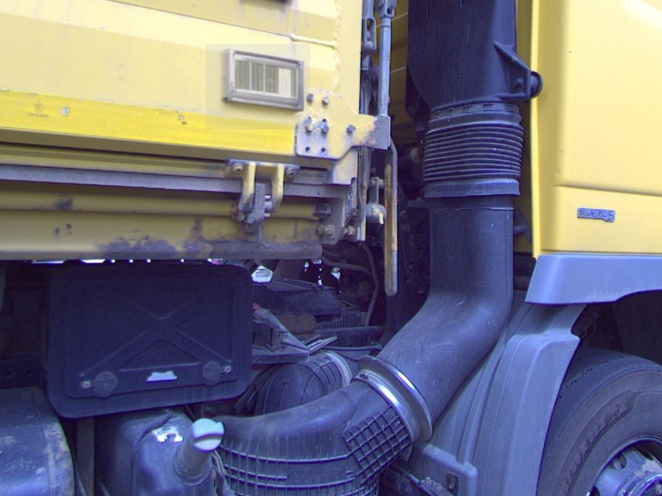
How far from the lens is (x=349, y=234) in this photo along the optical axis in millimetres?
2698

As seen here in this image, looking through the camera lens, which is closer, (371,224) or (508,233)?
(508,233)

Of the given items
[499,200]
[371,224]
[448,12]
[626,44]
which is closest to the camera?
[626,44]

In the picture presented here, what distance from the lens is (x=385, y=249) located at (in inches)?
90.6

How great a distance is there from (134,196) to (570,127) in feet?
3.31

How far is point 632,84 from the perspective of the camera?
5.17 feet

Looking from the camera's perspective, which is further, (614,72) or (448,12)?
(448,12)

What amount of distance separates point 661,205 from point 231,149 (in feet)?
4.07

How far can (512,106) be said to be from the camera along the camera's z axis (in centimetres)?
158

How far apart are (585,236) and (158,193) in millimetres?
1076

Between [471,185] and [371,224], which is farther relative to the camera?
[371,224]

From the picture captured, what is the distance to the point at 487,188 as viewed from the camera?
1.59 meters

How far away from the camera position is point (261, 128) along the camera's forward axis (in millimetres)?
1481

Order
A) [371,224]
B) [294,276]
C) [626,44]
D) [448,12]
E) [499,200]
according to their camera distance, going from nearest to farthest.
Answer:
1. [626,44]
2. [448,12]
3. [499,200]
4. [371,224]
5. [294,276]

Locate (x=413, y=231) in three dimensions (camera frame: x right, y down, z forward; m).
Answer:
(0.26, -0.05, 1.94)

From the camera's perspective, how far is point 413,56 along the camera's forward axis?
1.84 metres

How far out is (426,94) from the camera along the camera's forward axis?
196 centimetres

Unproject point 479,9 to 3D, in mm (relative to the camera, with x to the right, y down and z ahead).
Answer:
(411, -637, 1670)

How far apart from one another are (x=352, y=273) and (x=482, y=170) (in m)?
1.18

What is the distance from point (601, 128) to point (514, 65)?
29 centimetres

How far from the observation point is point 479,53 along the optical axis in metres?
1.69

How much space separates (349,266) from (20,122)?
1.62 meters

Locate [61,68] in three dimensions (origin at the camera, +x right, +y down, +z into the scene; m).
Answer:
(-0.56, -0.36, 1.25)
